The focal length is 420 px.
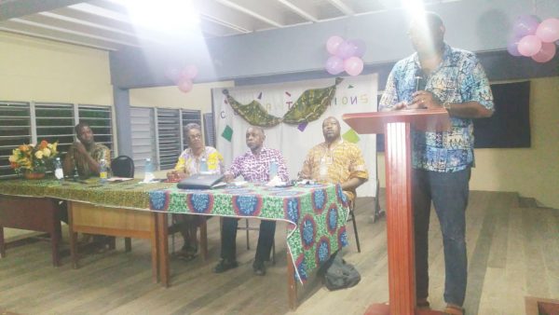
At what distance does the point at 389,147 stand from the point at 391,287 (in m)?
0.50

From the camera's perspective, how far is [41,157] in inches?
149

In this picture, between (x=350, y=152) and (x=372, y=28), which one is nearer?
(x=350, y=152)

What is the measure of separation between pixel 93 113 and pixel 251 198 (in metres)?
3.94

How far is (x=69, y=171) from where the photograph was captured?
414 cm

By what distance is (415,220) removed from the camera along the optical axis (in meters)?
1.91

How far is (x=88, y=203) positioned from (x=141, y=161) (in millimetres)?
3230

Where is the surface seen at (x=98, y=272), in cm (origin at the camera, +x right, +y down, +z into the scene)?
(-143, 91, 330)

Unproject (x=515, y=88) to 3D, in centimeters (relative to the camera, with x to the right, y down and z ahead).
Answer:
(370, -109, 654)

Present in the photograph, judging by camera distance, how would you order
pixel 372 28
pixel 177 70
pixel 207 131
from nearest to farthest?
1. pixel 372 28
2. pixel 177 70
3. pixel 207 131

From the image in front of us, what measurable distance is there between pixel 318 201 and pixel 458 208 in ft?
3.31

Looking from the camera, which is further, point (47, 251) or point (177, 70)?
point (177, 70)

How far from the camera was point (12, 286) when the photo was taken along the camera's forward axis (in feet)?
10.1

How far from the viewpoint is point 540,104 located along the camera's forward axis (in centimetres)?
647

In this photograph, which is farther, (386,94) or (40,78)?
(40,78)

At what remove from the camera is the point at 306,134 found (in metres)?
5.36

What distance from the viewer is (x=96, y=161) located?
4.11 meters

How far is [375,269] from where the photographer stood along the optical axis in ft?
10.5

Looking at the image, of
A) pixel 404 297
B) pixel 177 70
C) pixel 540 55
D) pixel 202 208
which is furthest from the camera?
pixel 177 70

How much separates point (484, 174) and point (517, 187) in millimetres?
534

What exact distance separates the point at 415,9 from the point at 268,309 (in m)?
3.18

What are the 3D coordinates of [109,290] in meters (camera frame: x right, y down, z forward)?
(-1.19, 0.93, 2.91)

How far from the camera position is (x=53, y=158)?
3904 millimetres
